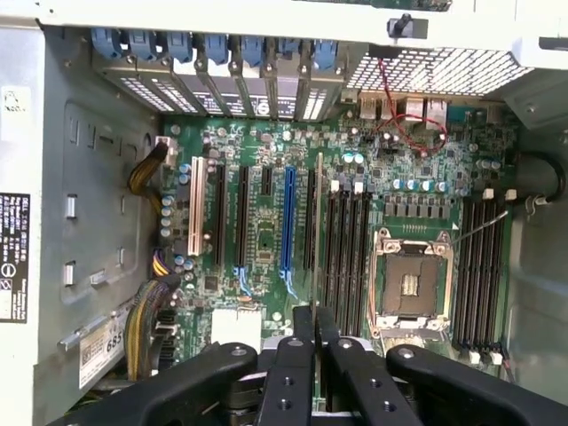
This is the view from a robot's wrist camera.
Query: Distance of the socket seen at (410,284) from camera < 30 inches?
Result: Yes
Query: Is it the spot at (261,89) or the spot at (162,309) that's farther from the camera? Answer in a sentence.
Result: Of the spot at (261,89) and the spot at (162,309), the camera is farther from the spot at (162,309).
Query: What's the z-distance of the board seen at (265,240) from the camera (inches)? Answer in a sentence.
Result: Looking through the camera, the board seen at (265,240) is about 12.5 inches away.
